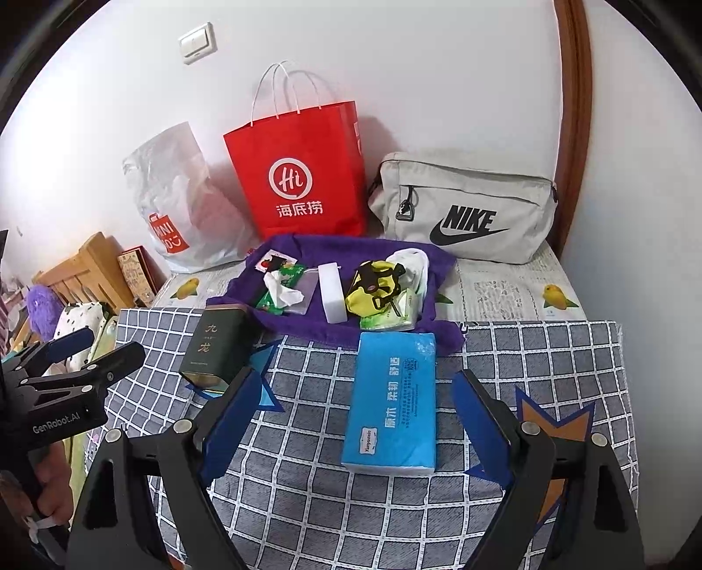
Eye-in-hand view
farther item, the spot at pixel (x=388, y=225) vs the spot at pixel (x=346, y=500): spot at pixel (x=388, y=225)
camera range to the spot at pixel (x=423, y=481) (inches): 9.1
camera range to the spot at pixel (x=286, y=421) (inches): 12.0
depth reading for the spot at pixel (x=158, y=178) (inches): 14.3
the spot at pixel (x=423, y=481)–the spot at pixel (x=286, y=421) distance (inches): 7.1
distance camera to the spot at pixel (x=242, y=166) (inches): 17.2
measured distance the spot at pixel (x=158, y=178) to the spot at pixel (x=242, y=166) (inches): 6.7
